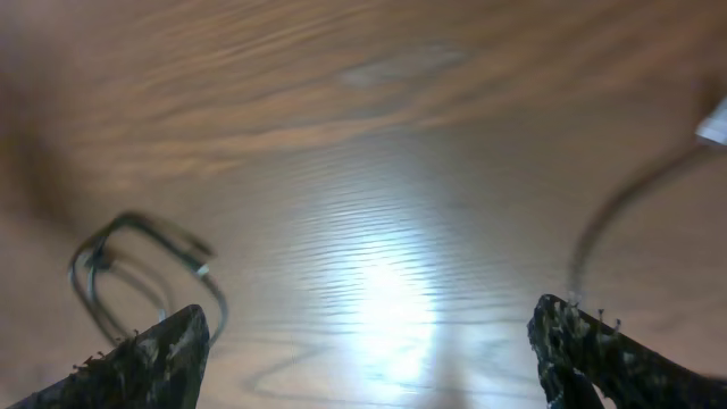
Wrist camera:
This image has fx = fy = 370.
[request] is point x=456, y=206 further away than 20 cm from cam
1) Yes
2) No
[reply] 1)
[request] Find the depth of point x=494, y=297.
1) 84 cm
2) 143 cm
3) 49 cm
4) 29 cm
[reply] 4)
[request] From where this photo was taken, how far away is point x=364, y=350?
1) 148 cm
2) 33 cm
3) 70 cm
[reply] 2)
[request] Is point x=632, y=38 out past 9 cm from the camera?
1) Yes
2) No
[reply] 1)
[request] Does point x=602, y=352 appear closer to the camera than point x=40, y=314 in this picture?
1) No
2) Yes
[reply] 2)
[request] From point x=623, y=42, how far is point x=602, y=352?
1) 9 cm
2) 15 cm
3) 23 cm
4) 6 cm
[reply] 3)
